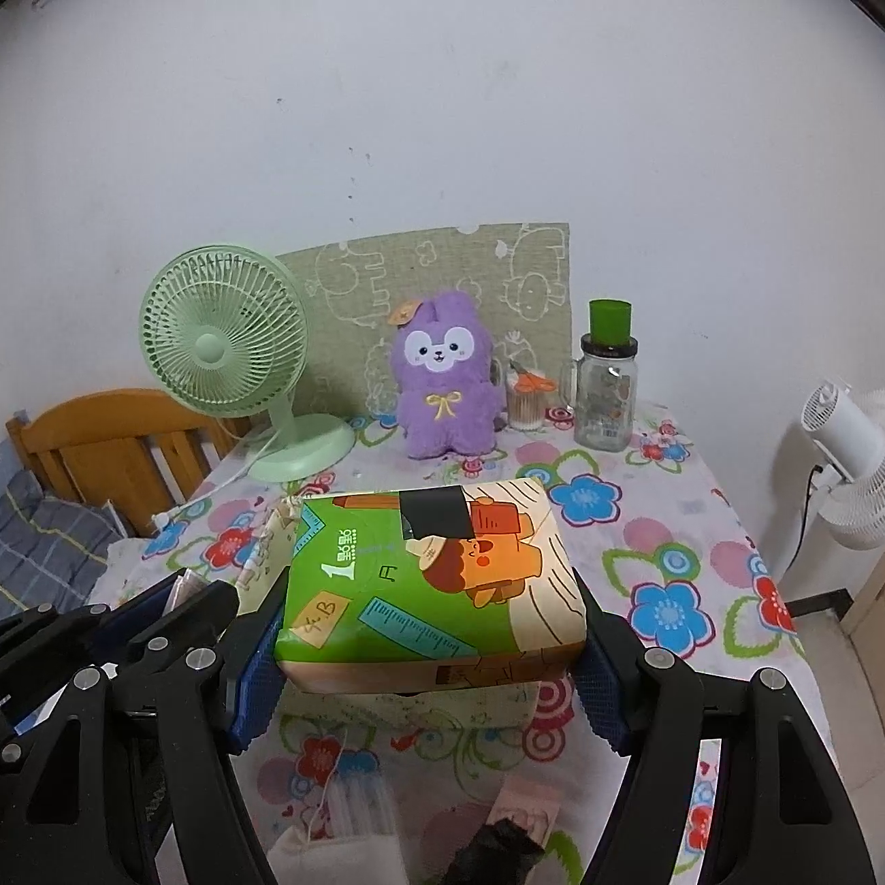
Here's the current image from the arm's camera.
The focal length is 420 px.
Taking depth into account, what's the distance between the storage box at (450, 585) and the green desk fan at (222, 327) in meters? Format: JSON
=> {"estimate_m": 0.416}
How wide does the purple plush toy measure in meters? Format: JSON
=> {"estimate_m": 0.121}
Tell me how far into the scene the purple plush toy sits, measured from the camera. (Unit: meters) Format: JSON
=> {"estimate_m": 0.516}
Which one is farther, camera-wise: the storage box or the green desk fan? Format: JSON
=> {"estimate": "green desk fan"}
